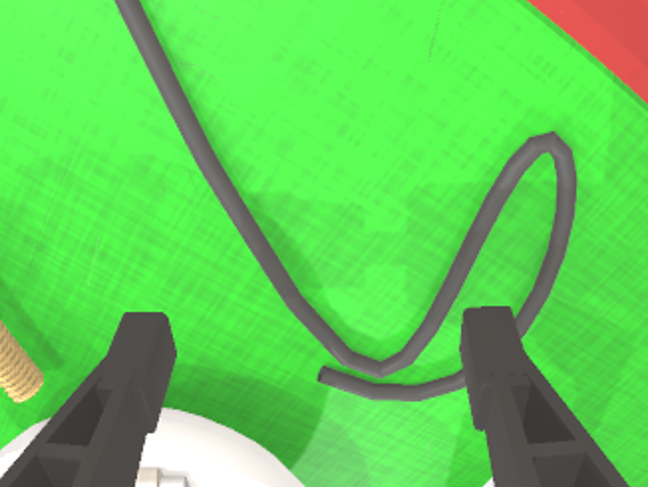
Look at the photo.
**Question:** What's the depth to point (456, 259)? (Unit: inches) A rough figure will do. Write numbers in words.
**Answer:** eight inches

**Question:** Judging by depth only, is point (243, 263) nearer to the viewer than point (444, 464)? Return a boolean.
**Answer:** true

**Question:** Less than 20 inches between the lens and point (201, 406)? Return a boolean.
**Answer:** true

**Question:** From where this photo was taken, how far away is point (104, 189)? (Unit: inches) A rough figure will do. Write numbers in words.
**Answer:** eight inches

**Question:** What's the distance to point (195, 106) from the camera position? (Unit: inches) A rough figure will do. Write numbers in words.
**Answer:** seven inches

**Question:** Estimate the distance that separates point (104, 189) and point (243, 263). (Unit: inches) A rough figure will do. Write numbers in words.
**Answer:** two inches

